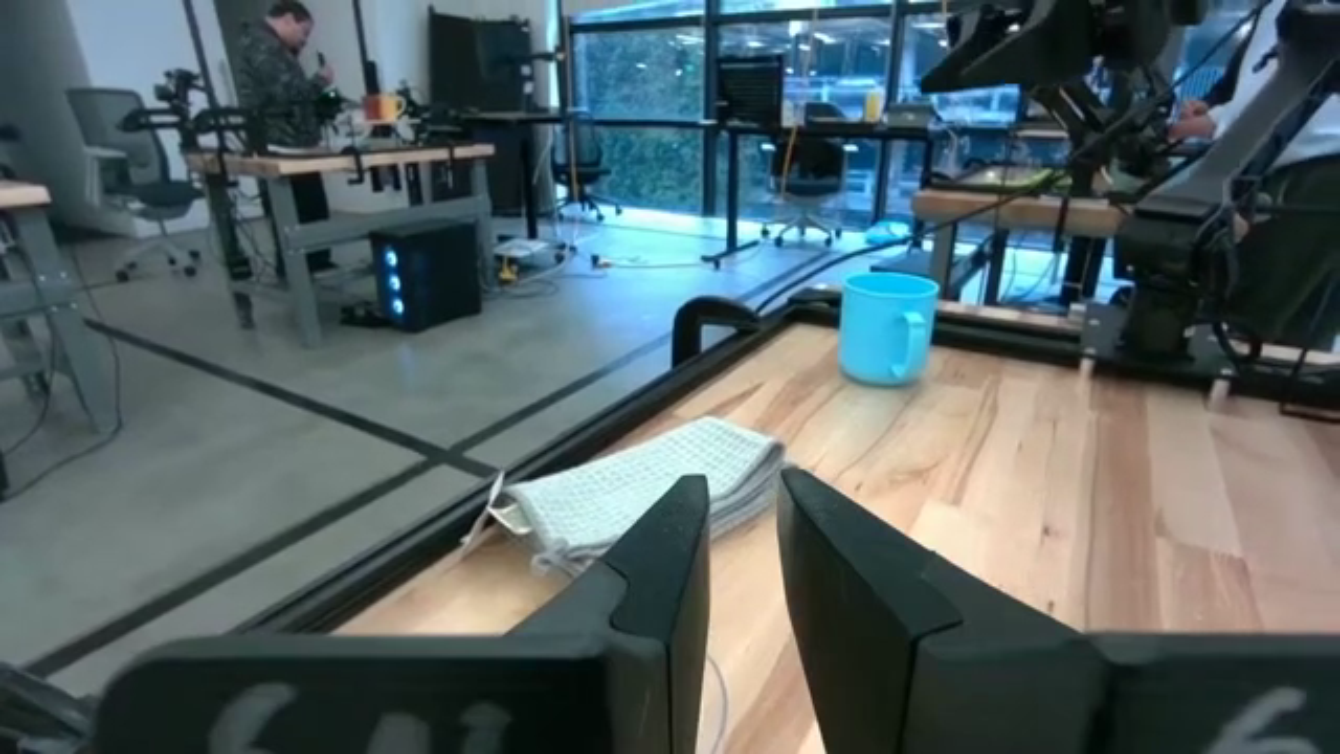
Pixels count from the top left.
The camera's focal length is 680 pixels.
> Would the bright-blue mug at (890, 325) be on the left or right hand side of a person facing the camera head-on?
left
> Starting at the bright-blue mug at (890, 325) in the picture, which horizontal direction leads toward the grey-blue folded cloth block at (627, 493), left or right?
left
